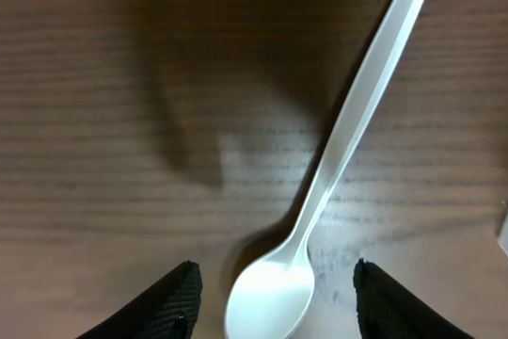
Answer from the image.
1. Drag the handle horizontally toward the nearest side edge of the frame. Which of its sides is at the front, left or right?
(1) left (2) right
2
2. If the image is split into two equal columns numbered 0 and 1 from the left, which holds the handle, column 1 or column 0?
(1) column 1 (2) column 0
1
